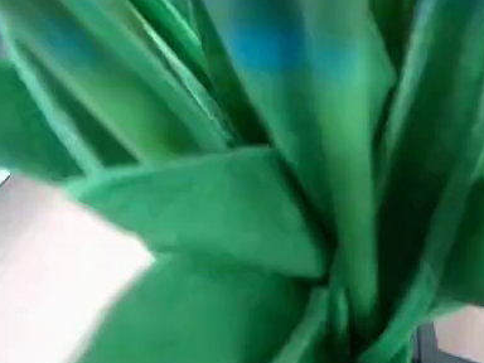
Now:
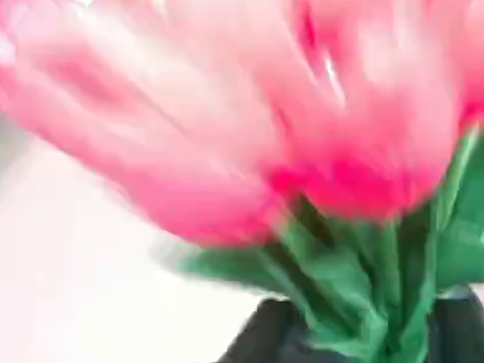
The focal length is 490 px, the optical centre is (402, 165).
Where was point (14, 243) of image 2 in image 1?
[81, 229]
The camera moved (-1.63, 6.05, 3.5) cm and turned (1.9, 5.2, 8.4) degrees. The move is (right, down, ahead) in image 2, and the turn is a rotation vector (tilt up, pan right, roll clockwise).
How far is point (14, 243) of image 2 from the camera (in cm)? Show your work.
Match in image 1: (81, 229)
Lens distortion: small
With the camera's turn undone = (81, 229) rotated by (-1.9, -5.2, -8.4) degrees = (26, 304)
Disparity in y = 304 - 243 = 61 px
Pixels from centre = 304 - 165 = 139 px
Depth = (focal length × move down - pixels from centre × move ahead) / disparity = (490 × 6.05 - 139 × 3.5) / 61 = (2964.5 - 486.5) / 61 = 2478 / 61 = 40.6 cm
